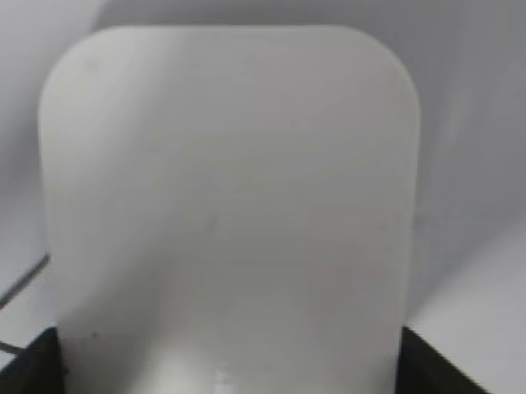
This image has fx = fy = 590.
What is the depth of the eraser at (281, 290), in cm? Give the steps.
Real span ~ 6.3 cm
Edges: (55, 290), (405, 290)
Apparent span = 405 - 55 = 350 px
Distance from the camera = focal length * real span / apparent span = 590 * 6.3 / 350 = 10.6 cm
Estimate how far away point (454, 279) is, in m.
0.151
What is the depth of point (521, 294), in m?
0.152
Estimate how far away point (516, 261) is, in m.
0.149
